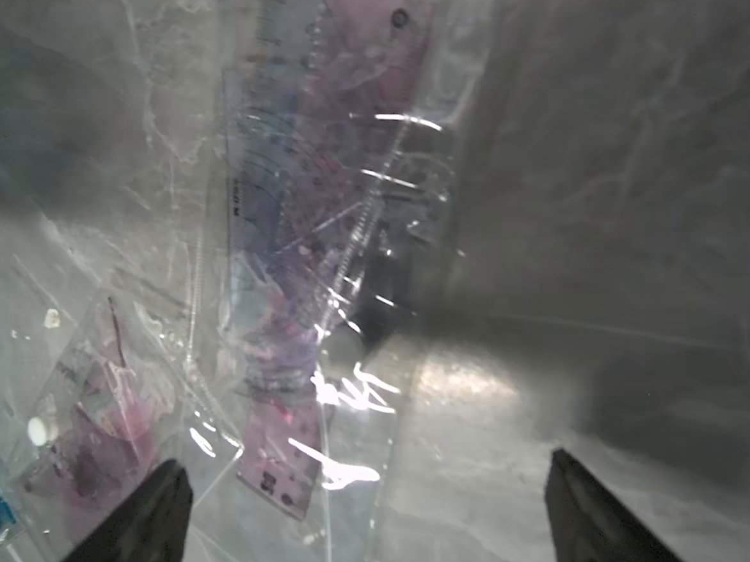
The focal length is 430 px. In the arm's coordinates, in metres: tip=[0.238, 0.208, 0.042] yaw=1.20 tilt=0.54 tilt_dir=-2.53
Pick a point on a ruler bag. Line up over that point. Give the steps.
Ruler bag: pixel (342, 182)
Spot straight below the gripper: (411, 406)
Offset right in the picture: about -0.022 m
Offset up in the picture: about 0.059 m
Picture right, in the arm's axes = (cos(yaw), sin(yaw)) = (cos(1.20), sin(1.20)) = (0.362, 0.932)
Picture up, in the arm's axes = (-sin(yaw), cos(yaw)) = (-0.932, 0.362)
Move = offset right * picture right + offset up * picture up = -0.022 * (0.362, 0.932) + 0.059 * (-0.932, 0.362) = (-0.063, 0.001) m
New position = tip + move = (0.238, 0.208) + (-0.063, 0.001) = (0.175, 0.209) m
Length of the move = sqrt((-0.063)^2 + 0.001^2) = 0.063 m
Already lined up (within 0.02 m)? 0.063 >= 0.02, so no
